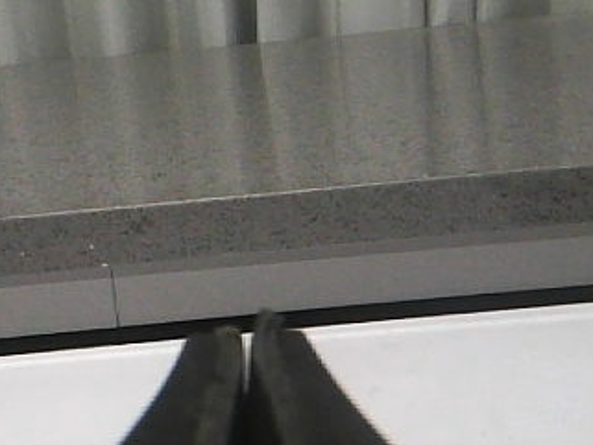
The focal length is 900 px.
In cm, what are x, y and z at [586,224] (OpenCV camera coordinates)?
(18.1, 0.1, 58.3)

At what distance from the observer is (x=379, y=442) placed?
0.089 m

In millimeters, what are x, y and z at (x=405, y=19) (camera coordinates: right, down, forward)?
(138, -258, 1150)

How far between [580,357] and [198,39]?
0.743 m

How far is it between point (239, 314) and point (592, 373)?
0.709 ft

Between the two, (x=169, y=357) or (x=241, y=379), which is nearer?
(x=241, y=379)

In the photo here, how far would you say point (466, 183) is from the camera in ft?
1.859

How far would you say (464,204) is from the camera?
1.878ft

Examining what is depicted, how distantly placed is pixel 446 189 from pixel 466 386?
123 millimetres

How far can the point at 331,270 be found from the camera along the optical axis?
588mm

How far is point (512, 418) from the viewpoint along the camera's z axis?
490mm

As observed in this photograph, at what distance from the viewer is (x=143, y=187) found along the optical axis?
592mm

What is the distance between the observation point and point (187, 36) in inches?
45.54

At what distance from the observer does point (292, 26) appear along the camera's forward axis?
1156mm

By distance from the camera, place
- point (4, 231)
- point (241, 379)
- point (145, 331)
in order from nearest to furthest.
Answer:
point (241, 379) → point (4, 231) → point (145, 331)

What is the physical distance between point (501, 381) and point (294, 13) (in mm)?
732

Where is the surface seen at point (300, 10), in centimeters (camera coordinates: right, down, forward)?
(0.5, -27.3, 115.4)

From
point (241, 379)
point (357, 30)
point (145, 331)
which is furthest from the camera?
point (357, 30)

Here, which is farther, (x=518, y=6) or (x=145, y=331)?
(x=518, y=6)

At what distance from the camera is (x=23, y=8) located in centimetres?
110.3

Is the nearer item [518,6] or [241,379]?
[241,379]

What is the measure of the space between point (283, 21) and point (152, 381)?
2.301 feet

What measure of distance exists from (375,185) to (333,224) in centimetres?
3.6
